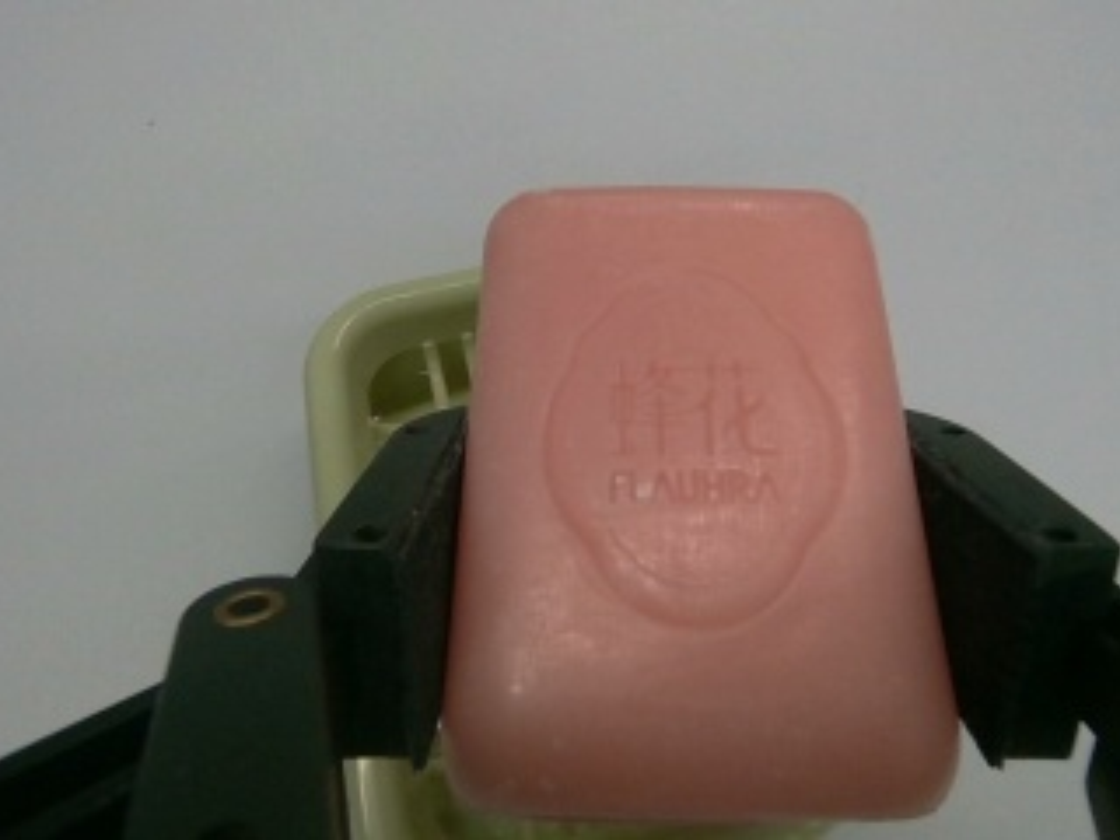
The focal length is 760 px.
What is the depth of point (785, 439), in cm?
8.2
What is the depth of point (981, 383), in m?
0.188
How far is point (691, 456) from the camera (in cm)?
8.2
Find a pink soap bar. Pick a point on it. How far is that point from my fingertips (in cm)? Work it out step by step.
Where the fingertips would meet: at (664, 463), depth ≈ 11.2 cm
Pink soap bar: at (701, 680), depth ≈ 7.3 cm
Ahead = object depth - fingertip depth = 7.3 - 11.2 = -3.9 cm
Right of the fingertips ≈ 0.0 cm
Down from the fingertips ≈ 1.9 cm
Straight-line distance = sqrt(ahead^2 + right^2 + down^2) = sqrt((-3.9)^2 + 0.0^2 + 1.9^2) = 4.3 cm
